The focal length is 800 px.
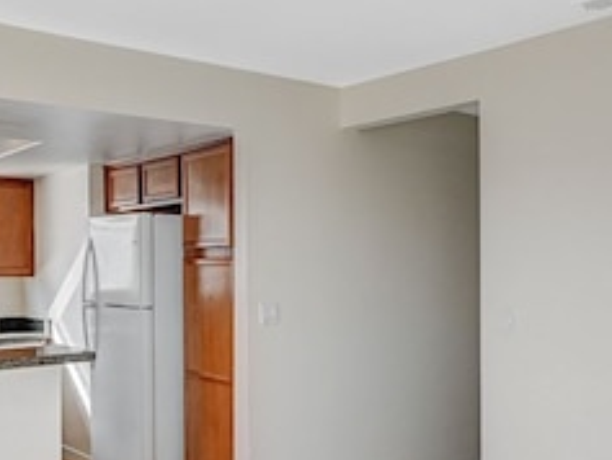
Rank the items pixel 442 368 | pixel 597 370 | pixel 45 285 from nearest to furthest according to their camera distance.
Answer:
pixel 597 370 < pixel 442 368 < pixel 45 285

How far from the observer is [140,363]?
472 cm

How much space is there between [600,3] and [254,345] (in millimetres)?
2271

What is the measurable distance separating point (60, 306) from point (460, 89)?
3461 millimetres

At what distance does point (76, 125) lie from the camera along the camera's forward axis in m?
4.00

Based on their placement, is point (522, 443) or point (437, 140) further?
point (437, 140)

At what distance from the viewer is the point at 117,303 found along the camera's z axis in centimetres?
490

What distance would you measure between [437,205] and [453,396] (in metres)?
1.23

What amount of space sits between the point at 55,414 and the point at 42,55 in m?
1.53

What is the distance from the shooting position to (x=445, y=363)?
5029 millimetres

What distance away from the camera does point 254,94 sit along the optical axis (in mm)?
4195

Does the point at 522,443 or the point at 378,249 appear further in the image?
the point at 378,249

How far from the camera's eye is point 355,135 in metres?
4.61

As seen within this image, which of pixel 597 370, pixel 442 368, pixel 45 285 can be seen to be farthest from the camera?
pixel 45 285

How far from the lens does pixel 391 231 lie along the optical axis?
4754mm

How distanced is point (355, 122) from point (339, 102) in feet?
0.54

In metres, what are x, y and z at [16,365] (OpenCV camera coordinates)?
(-1.17, 0.56, 3.25)

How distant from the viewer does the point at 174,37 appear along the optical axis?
142 inches

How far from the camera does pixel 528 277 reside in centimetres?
356

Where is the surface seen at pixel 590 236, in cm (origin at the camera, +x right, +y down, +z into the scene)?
(119, 3, 332)

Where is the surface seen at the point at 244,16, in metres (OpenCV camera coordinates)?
(-0.25, -0.86, 3.32)

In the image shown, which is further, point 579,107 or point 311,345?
point 311,345

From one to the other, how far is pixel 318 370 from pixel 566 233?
63.4 inches
